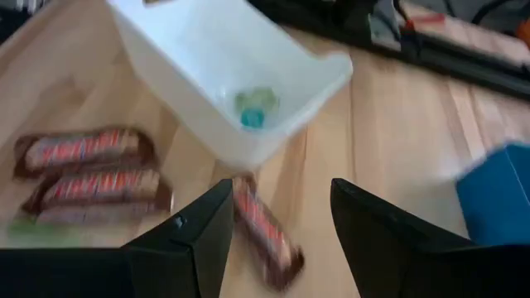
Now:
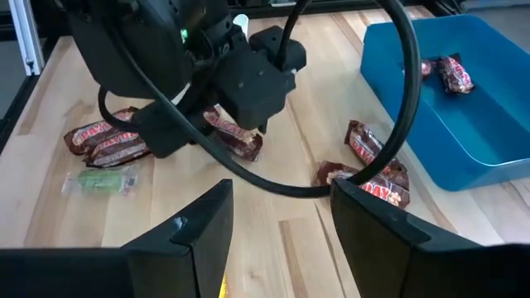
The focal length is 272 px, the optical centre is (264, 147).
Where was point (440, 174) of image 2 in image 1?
out of view
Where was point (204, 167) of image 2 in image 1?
hidden
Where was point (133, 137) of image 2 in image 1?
[117, 193]
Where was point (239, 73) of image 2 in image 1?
moved
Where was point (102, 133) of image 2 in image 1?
[74, 162]
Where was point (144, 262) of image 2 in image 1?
on the gripper
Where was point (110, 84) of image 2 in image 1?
moved
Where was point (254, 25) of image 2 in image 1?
[338, 53]
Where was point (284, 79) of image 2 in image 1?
moved
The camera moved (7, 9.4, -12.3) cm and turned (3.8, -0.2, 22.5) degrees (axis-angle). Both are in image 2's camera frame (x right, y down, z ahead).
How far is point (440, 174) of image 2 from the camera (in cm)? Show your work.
Same point in image 1: out of view, so can't triangulate
Depth by eye ≈ 29.7 cm
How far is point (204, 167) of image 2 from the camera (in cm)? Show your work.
Same point in image 1: hidden, so can't triangulate
Depth by eye ≈ 32.1 cm
